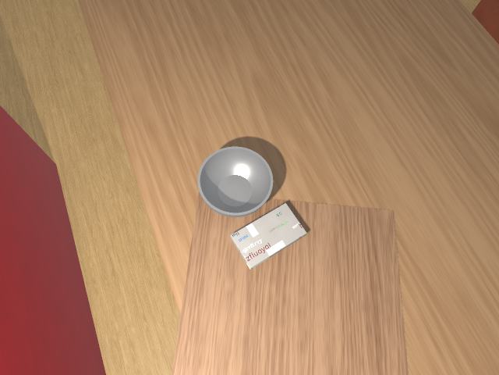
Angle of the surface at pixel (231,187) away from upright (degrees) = 90
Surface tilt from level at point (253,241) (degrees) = 0
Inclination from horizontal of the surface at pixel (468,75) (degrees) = 0
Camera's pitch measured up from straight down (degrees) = 24
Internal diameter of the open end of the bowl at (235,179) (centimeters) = 10
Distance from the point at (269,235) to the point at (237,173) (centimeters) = 11
